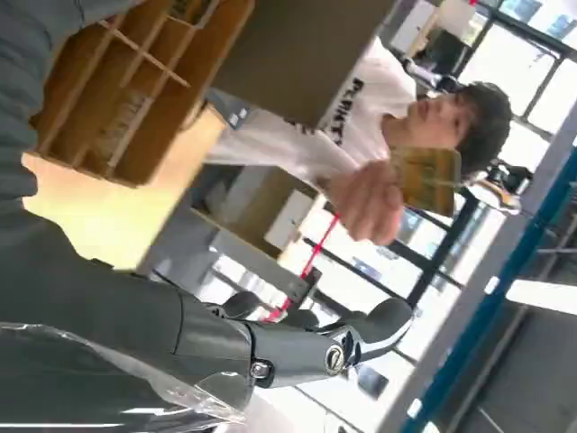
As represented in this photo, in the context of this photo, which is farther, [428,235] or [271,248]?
[428,235]

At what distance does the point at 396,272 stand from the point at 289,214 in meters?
2.648

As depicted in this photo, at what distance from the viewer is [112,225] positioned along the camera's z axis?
0.584m

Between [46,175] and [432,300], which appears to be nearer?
[46,175]

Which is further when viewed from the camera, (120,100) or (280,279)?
(280,279)

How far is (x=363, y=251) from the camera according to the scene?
4.895 metres

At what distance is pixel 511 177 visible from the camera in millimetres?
1997

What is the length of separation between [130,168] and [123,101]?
7.0 cm

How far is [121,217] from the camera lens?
598 mm

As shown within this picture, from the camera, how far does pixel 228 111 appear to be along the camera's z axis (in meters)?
0.703

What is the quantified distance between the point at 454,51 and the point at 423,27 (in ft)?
1.639

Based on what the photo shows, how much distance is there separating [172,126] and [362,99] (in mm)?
703

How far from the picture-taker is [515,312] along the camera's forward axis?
11.172ft

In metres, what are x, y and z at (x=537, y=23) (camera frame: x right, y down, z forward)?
(2.839, -2.205, 4.363)

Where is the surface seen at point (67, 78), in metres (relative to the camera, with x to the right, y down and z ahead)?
(-0.151, -0.095, 0.268)

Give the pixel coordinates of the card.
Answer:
(425, 179)

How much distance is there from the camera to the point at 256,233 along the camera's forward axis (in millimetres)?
2744

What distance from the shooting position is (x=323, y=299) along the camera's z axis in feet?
16.447
